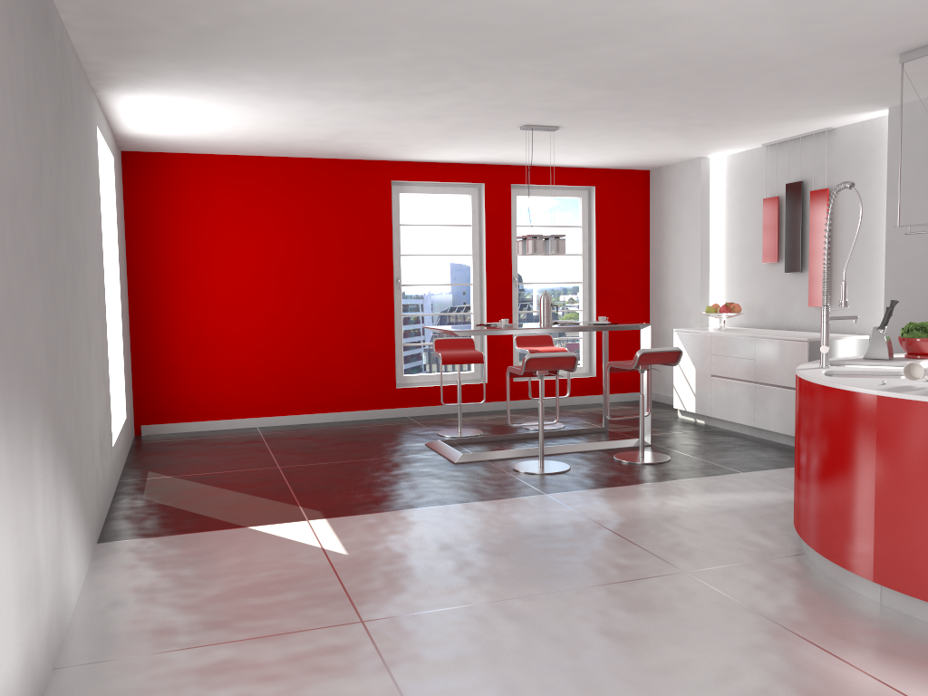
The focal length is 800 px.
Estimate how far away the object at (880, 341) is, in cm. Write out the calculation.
Edges: (877, 327), (877, 359)
Real size ≈ 17.9 cm
Size in the image = 359 − 327 = 32 px
Distance = focal length × real size ÷ size in the image = 800 × 17.9 ÷ 32 = 447.5 cm
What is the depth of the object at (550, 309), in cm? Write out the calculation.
Edges: (546, 290), (547, 327)
Real size ≈ 30.4 cm
Size in the image = √((547 − 546)² + (327 − 290)²) = 37 px
Distance = focal length × real size ÷ size in the image = 800 × 30.4 ÷ 37 = 657.3 cm
